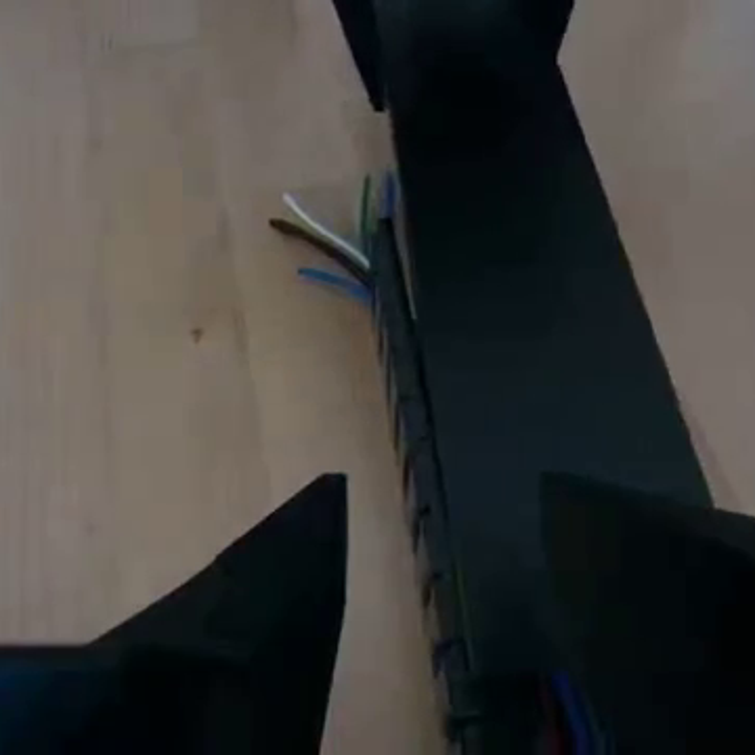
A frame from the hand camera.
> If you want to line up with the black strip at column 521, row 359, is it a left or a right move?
right
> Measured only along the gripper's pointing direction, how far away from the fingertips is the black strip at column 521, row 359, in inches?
1.8
